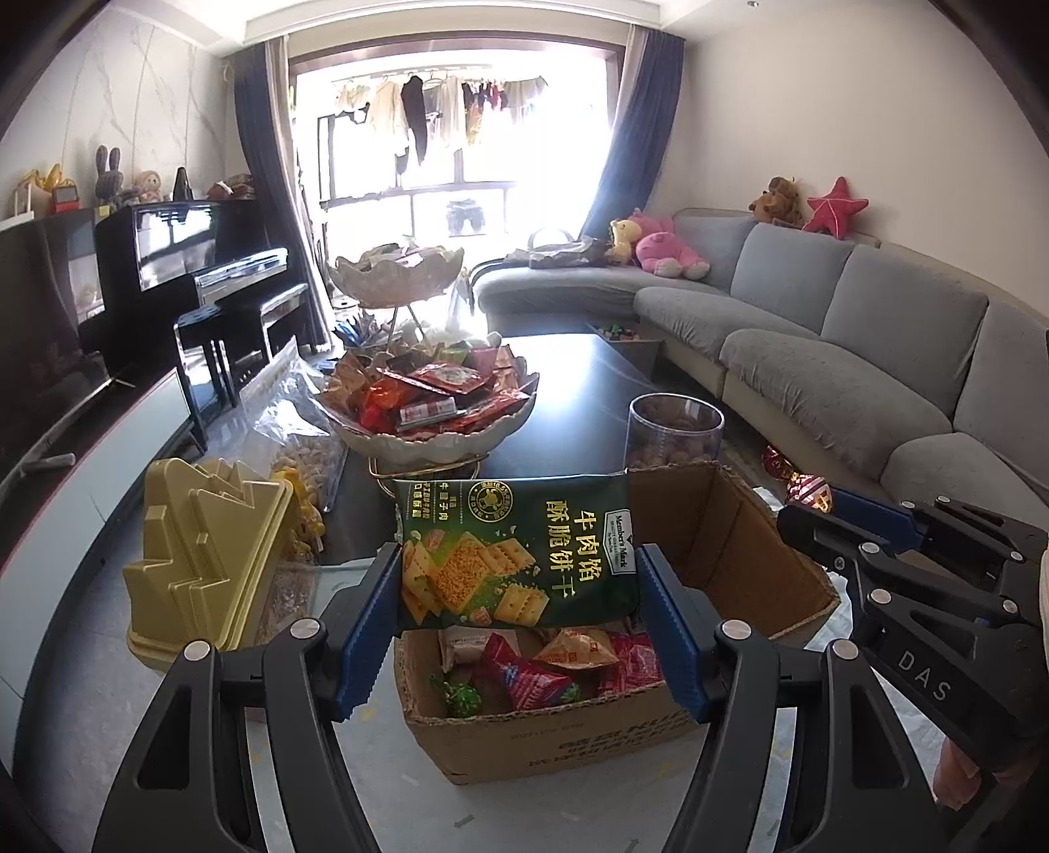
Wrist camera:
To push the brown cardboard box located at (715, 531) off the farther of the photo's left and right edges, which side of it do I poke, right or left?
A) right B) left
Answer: A
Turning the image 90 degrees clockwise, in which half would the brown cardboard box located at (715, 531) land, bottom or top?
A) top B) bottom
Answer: B
